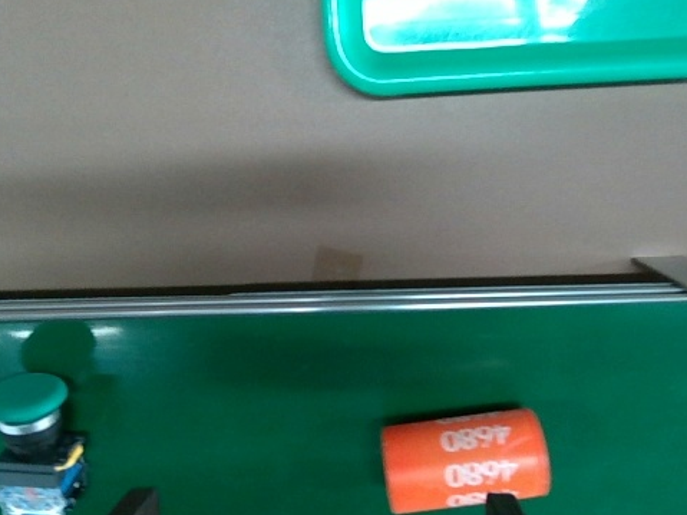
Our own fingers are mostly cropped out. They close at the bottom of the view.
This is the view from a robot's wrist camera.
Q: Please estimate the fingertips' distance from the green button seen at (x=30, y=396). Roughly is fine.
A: approx. 203 millimetres
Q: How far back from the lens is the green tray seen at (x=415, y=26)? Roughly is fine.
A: approx. 301 millimetres
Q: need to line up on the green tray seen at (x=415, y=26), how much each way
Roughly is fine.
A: right 40 millimetres, up 194 millimetres
